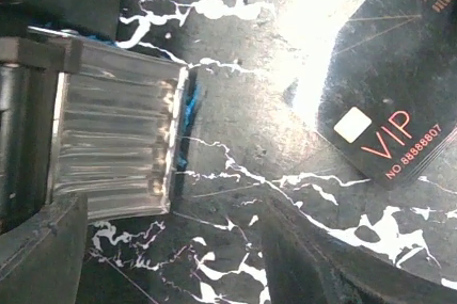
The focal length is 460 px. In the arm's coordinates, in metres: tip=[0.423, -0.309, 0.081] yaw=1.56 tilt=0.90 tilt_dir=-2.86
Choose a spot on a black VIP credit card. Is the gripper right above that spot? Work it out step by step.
Black VIP credit card: at (423, 58)
Spot straight below the gripper: (217, 187)
Offset right in the picture ≈ 0.079 m
Offset up in the picture ≈ 0.050 m
Picture right, in the arm's axes = (cos(yaw), sin(yaw)) = (cos(1.56), sin(1.56)) = (0.011, 1.000)
Picture up, in the arm's axes = (-sin(yaw), cos(yaw)) = (-1.000, 0.011)
Move = offset right × picture right + offset up × picture up = 0.079 × (0.011, 1.000) + 0.050 × (-1.000, 0.011) = (-0.049, 0.080) m
New position = tip + move = (0.423, -0.309) + (-0.049, 0.080) = (0.374, -0.229) m
Distance to move = √((-0.049)² + 0.080²) = 0.094 m
Lined up (within 0.02 m)? 0.094 ≥ 0.02, so no
